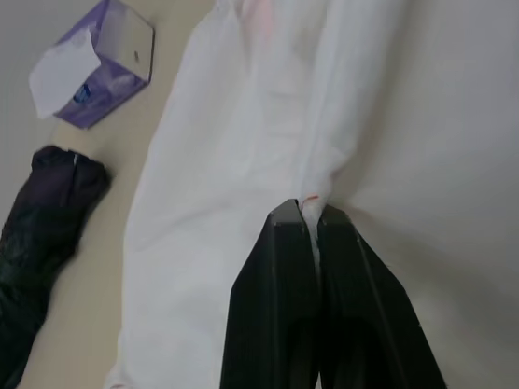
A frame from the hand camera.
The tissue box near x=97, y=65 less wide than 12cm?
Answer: yes
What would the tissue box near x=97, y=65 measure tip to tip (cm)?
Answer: 15.8cm
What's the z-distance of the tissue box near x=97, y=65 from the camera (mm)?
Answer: 354mm
